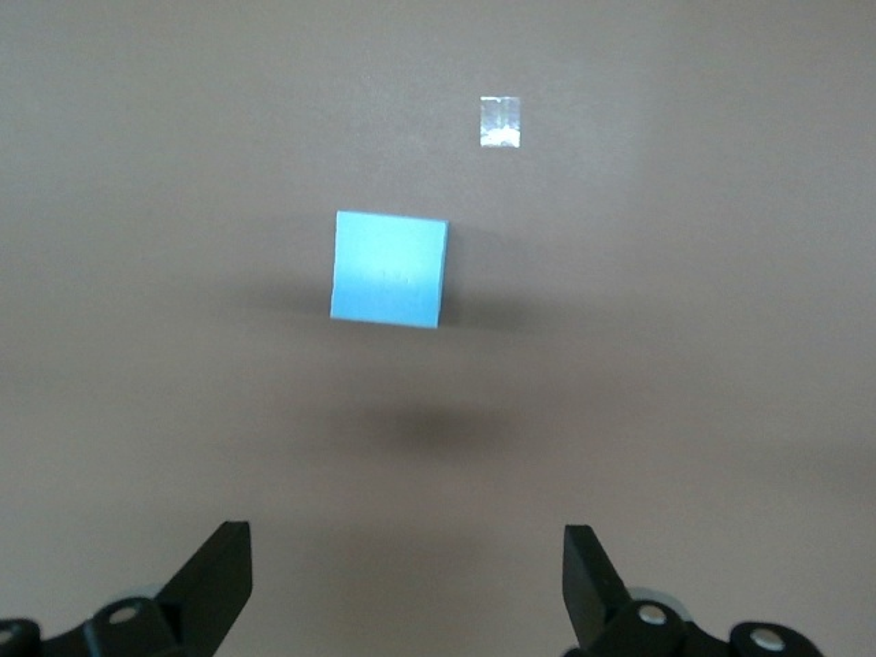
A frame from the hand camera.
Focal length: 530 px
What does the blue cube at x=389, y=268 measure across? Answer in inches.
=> 2.4 inches
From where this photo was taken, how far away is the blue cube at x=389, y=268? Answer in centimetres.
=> 29.9 centimetres
